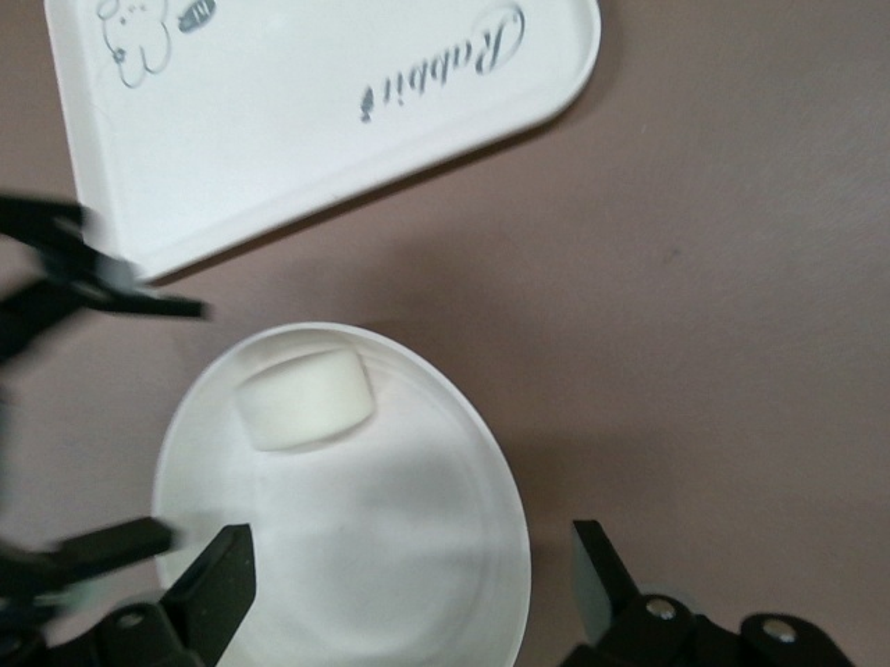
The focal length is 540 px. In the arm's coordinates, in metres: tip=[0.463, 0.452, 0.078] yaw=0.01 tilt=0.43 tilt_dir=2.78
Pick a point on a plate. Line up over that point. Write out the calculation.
Plate: pixel (394, 562)
Where the gripper would land: (480, 485)
Error right in the image ~ -0.042 m
Error up in the image ~ -0.039 m
Image right, in the arm's axes = (cos(yaw), sin(yaw)) = (cos(0.01), sin(0.01)) = (1.000, 0.010)
Image up, in the arm's axes = (-sin(yaw), cos(yaw)) = (-0.010, 1.000)
Move = error right * image right + error up * image up = -0.042 * (1.000, 0.010) + (-0.039) * (-0.010, 1.000) = (-0.042, -0.039) m
Target = tip + move = (0.463, 0.452) + (-0.042, -0.039) = (0.421, 0.413) m
Length of the move = sqrt((-0.042)**2 + (-0.039)**2) = 0.057 m
Lined up already (within 0.02 m)? 0.057 >= 0.02, so no
